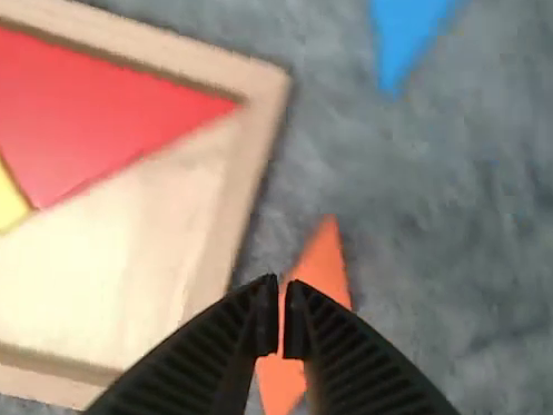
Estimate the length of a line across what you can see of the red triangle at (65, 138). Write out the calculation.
Actual size ≈ 4.9 cm
Opposite edges: (44, 206), (92, 57)
Size in pixels = sqrt((92 - 44)^2 + (206 - 57)^2) = 157 px
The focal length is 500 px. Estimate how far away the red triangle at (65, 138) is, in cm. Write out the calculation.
Depth = focal length * actual size / size in pixels = 500 * 4.9 / 157 = 15.6 cm
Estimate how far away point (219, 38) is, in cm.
16.4
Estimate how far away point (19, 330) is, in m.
0.169
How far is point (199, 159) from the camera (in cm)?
16.5
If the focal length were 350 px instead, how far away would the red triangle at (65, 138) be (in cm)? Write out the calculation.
Depth = focal length * actual size / size in pixels = 350 * 4.9 / 157 = 10.9 cm
